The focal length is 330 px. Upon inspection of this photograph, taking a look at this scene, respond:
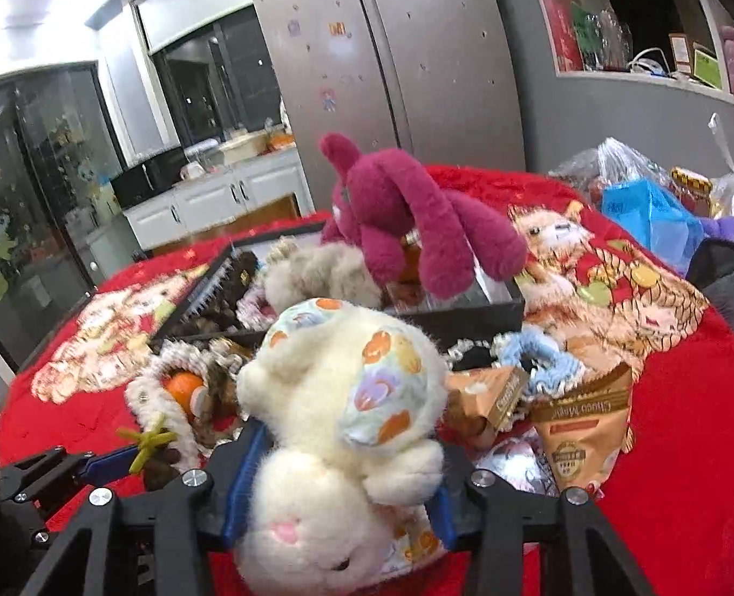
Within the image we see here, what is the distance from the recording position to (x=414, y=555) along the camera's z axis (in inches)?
3.57

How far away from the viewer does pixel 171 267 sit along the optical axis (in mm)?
514

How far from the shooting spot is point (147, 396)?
0.163 m

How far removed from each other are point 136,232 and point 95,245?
310 mm

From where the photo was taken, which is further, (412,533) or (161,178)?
(161,178)

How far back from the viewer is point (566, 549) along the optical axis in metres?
0.047

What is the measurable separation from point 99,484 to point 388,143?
4.217 feet

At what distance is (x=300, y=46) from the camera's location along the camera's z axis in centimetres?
95.5

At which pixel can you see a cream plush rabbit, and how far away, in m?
[339, 412], 0.087 m

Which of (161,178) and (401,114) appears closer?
(401,114)

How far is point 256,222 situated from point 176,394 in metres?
0.552

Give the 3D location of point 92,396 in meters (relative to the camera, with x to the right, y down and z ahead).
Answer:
(-0.299, 0.102, 0.259)

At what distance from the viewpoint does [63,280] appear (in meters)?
1.311

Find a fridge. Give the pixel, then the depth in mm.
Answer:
(399, 61), 985 mm

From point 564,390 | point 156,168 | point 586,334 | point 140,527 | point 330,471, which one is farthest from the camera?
point 156,168

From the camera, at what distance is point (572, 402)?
0.432 feet

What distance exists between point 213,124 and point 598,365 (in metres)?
2.453

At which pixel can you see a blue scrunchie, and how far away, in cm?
(536, 354), 20.1 cm

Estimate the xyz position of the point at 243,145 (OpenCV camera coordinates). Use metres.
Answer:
(-0.667, -0.872, 1.632)

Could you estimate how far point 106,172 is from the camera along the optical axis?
5.523ft
